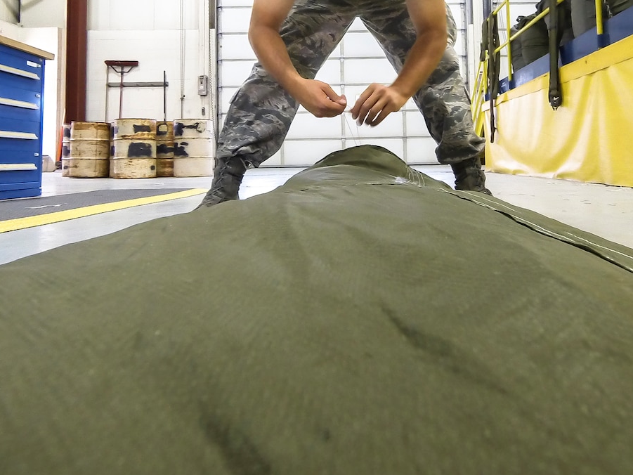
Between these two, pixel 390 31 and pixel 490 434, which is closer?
pixel 490 434

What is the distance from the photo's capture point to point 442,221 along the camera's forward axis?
70 centimetres

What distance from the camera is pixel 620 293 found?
0.46 metres

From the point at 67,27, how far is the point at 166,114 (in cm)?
198

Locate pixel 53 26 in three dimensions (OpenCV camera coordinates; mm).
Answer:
(-4157, -3466, 8018)

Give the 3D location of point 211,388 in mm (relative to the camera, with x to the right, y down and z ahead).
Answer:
(-71, 109, 368)

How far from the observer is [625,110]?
293 cm

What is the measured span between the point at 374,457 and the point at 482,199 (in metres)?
0.77

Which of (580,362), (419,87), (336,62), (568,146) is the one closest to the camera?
(580,362)

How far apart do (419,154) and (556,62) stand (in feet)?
13.2

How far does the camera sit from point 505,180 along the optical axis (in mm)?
4122

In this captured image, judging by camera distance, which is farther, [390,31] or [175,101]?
[175,101]

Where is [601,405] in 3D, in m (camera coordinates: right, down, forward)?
(0.21, 0.12, 0.32)

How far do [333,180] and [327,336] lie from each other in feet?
2.47

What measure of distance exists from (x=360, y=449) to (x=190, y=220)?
527 millimetres

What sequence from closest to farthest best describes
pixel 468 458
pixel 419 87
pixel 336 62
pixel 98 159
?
1. pixel 468 458
2. pixel 419 87
3. pixel 98 159
4. pixel 336 62

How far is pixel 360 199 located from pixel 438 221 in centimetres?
21

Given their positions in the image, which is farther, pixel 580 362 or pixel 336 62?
pixel 336 62

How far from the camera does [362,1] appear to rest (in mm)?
1907

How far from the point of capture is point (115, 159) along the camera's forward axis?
6.25m

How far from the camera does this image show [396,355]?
0.40 meters

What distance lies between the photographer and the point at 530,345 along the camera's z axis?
1.28ft

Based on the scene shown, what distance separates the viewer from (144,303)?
1.57 ft
